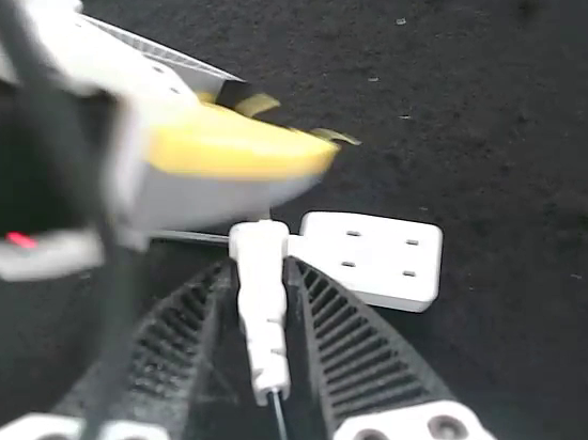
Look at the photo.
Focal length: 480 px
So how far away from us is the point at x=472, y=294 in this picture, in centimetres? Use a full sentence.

The point at x=472, y=294 is at a depth of 18.7 centimetres.

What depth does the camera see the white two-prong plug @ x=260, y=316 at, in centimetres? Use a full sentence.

The camera sees the white two-prong plug @ x=260, y=316 at a depth of 11.6 centimetres.

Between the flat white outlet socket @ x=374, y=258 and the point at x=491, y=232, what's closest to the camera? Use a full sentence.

Checking the flat white outlet socket @ x=374, y=258 against the point at x=491, y=232, the one with less depth is the flat white outlet socket @ x=374, y=258.

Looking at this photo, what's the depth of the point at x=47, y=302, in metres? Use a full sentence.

The distance from the camera to the point at x=47, y=302 is 0.186 metres.

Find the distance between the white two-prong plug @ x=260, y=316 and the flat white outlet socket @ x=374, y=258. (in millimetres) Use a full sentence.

The 3D distance between the white two-prong plug @ x=260, y=316 and the flat white outlet socket @ x=374, y=258 comes to 67 millimetres.

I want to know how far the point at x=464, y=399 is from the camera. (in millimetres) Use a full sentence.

The point at x=464, y=399 is at a depth of 170 millimetres.

